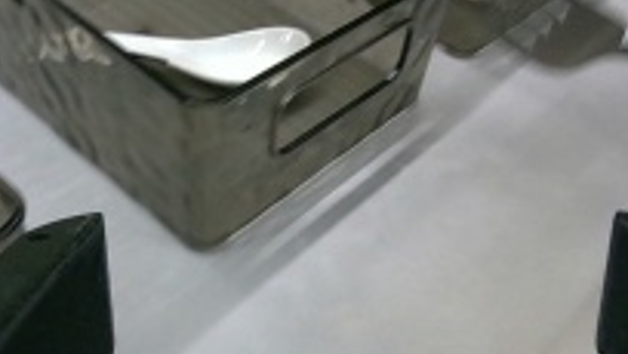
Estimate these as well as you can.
- What distance separates the white spoon at <213, 53> from the camera?
1: 12.6 inches
2: 25.3 inches
3: 6.3 inches
- 1: 12.6 inches
- Please compute the straight-line distance between the white spoon at <213, 53> and point <494, 13>.
1: 5.9 inches
2: 11.6 inches
- 1: 5.9 inches
- I want to know how far point <260, 103> is from the camera.
1: 8.8 inches
2: 13.5 inches
- 1: 8.8 inches
